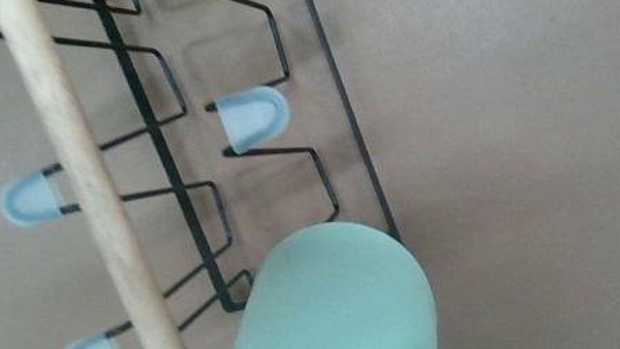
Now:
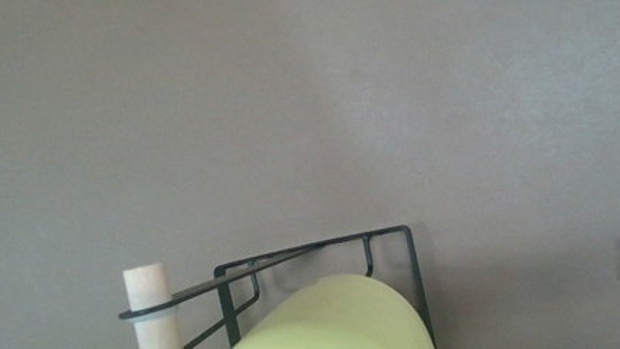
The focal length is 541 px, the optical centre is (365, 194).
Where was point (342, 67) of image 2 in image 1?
out of view
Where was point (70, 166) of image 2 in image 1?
out of view
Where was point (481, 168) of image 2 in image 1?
out of view
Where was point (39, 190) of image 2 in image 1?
out of view
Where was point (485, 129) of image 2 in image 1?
out of view
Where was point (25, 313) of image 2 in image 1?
out of view
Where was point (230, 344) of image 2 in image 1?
[117, 70]
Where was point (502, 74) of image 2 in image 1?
out of view
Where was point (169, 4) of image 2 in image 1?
out of view
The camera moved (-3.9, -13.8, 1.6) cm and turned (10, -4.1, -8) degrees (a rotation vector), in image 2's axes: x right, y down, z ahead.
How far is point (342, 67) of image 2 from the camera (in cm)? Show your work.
Match in image 1: out of view, so can't triangulate
Depth ≈ 34.2 cm
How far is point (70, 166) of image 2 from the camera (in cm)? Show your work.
Match in image 1: out of view, so can't triangulate
Depth ≈ 39.2 cm
